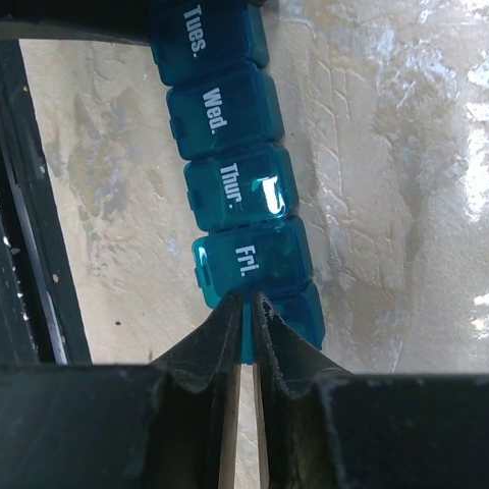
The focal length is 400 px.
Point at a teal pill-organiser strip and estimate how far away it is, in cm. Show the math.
Pixel: (223, 101)
Edge pixels: (187, 184), (289, 163)
Size in the image = √((289 − 187)² + (184 − 163)²) = 104 px
Real size ≈ 4.0 cm
Depth = focal length × real size / size in the image = 400 × 4.0 / 104 = 15.4 cm
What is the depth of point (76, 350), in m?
0.243
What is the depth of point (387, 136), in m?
0.150
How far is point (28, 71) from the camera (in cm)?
20.5
